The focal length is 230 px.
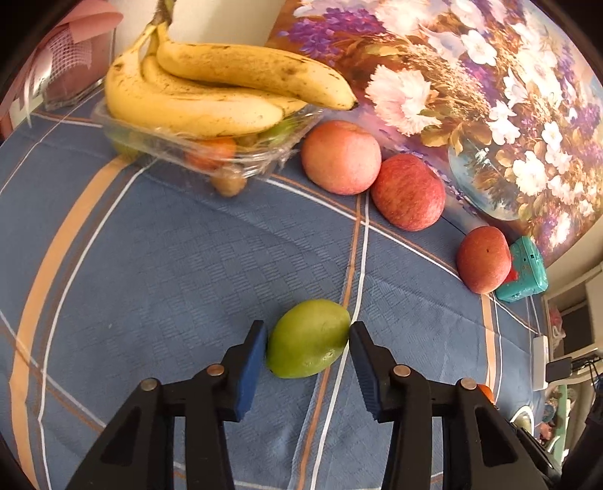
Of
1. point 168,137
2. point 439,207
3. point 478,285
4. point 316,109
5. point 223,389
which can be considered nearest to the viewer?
point 223,389

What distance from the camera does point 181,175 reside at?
15.9 cm

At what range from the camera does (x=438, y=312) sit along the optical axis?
0.635 feet

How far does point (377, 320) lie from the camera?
0.167 metres

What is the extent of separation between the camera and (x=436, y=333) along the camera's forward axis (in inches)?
7.20

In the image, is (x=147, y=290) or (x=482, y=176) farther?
(x=482, y=176)

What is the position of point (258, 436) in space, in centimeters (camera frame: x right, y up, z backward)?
(-2.8, -10.4, -11.0)

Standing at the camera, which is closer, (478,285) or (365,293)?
(365,293)

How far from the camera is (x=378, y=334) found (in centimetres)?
16.3

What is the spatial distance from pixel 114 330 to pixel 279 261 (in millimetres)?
123

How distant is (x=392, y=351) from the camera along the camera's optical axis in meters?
0.161

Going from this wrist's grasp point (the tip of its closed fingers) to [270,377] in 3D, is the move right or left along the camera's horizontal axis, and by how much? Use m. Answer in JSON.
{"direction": "left", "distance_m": 0.021}

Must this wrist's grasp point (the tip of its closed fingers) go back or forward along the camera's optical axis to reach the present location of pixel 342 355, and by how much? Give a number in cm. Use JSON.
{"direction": "forward", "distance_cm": 1.9}

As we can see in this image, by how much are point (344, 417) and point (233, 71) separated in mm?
257

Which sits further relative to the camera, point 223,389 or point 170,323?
point 170,323

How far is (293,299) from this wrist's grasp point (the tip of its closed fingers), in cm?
2.7

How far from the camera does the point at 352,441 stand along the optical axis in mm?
125

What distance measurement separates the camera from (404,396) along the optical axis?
0.209 feet

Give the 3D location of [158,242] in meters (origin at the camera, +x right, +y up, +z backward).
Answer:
(-0.100, 0.015, -0.135)

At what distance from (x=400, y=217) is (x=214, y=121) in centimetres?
17.7

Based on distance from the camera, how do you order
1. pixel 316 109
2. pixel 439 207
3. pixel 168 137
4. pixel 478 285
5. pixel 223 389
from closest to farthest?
pixel 223 389 < pixel 168 137 < pixel 316 109 < pixel 439 207 < pixel 478 285

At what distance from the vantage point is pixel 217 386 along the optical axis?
69 mm

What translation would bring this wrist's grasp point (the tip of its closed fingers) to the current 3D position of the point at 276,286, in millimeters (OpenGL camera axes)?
(-19, 20, -22)

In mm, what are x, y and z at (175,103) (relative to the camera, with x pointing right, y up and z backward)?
(-86, 107, -108)

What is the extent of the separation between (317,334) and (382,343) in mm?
73

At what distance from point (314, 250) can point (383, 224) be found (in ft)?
0.280

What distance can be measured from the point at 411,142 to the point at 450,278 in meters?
0.157
